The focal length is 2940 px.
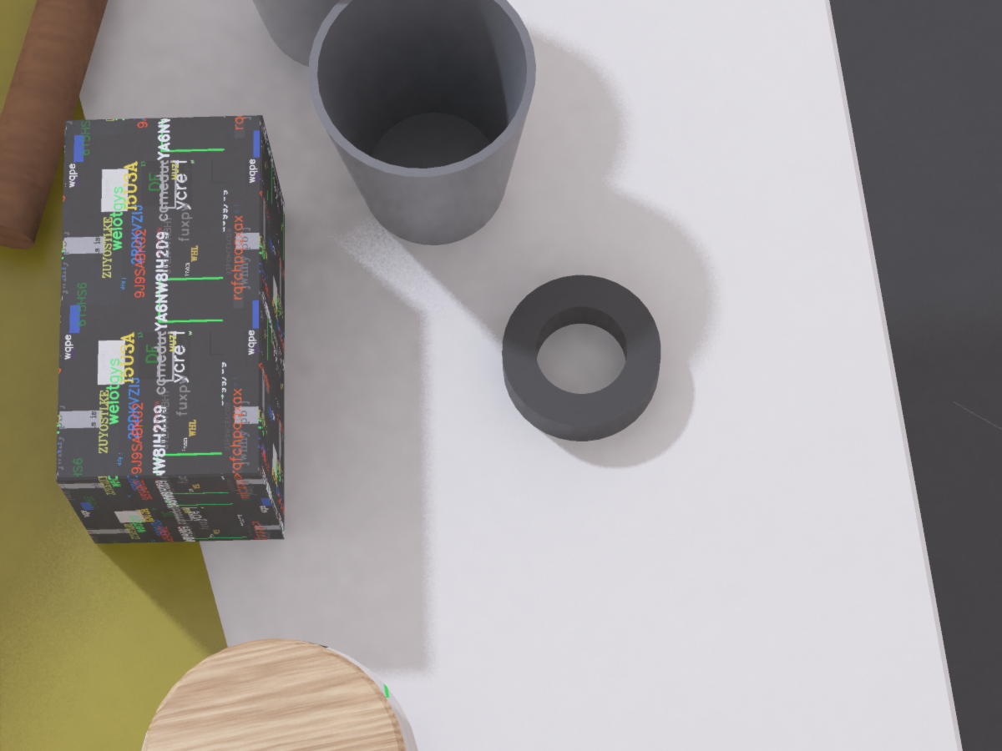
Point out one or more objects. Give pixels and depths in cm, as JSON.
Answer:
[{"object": "cup", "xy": [425, 108], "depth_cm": 106.5}, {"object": "box", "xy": [172, 330], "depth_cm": 95.9}]

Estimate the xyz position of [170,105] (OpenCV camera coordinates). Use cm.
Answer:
(-12.1, -9.9, 107.6)

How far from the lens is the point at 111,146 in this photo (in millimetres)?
979

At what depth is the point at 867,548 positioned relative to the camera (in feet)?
3.351

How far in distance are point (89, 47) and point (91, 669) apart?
0.227m

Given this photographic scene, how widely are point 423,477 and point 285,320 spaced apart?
0.077 m

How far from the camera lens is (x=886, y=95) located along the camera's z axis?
1840 millimetres

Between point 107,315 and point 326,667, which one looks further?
point 107,315

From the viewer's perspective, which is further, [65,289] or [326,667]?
[65,289]

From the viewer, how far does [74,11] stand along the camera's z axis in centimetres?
106.0

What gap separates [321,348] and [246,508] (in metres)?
0.086

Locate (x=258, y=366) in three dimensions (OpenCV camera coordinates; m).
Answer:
(-0.079, -0.003, 0.955)

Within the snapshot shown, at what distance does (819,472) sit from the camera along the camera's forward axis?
1.030 m

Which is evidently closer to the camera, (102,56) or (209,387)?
(209,387)

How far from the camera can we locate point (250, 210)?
971mm

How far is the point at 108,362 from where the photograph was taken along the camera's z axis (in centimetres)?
95.6

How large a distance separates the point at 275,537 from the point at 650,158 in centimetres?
19.4

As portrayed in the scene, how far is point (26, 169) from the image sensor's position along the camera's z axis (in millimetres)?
1043
